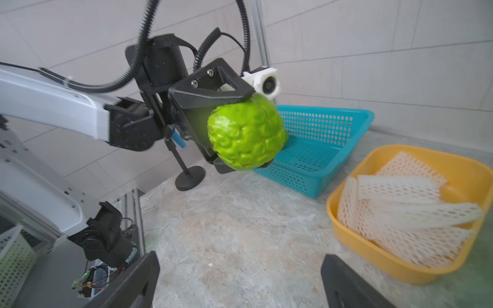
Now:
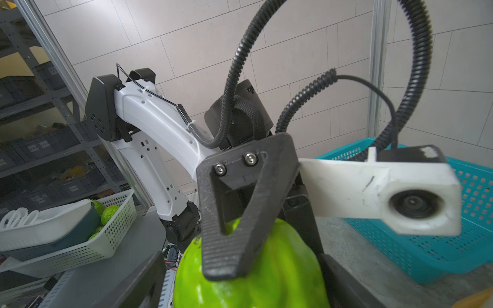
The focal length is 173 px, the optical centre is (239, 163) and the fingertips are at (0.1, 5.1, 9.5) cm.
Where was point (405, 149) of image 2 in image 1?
[258, 69]
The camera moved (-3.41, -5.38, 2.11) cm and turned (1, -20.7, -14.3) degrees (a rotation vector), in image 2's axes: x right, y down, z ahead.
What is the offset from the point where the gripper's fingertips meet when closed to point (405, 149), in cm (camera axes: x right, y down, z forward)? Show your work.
Same point in image 1: (258, 69)
Lens distortion: small, but non-square pixels can throw off triangulation
Estimated depth ≈ 11.9 cm
Right of the camera = (x − centre x) × depth ÷ focal length = (405 − 239) × 11.9 ÷ 173 = 11.4 cm
Down from the camera = (y − centre y) × depth ÷ focal length = (149 − 163) × 11.9 ÷ 173 = -1.0 cm
Offset = (right, down, depth) − fingertips = (11.4, -1.0, 11.9) − (0.1, 5.1, 9.5) = (11.3, -6.1, 2.4) cm
Would closing now pinch that exact spot? no
